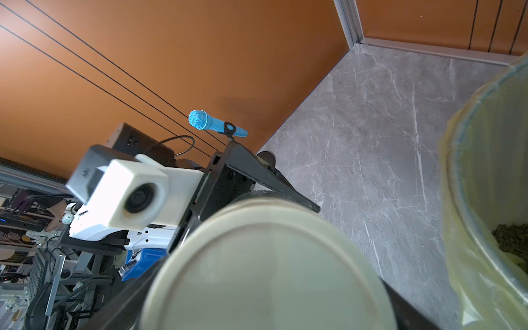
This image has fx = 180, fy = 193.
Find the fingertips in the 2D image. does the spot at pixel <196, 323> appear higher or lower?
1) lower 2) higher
1) lower
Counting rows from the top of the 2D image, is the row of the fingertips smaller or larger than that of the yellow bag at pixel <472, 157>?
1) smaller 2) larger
2) larger
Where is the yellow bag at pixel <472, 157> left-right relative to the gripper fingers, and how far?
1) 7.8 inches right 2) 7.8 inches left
1) 7.8 inches right
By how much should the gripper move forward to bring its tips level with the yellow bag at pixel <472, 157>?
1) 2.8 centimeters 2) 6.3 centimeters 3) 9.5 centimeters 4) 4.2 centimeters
3) 9.5 centimeters
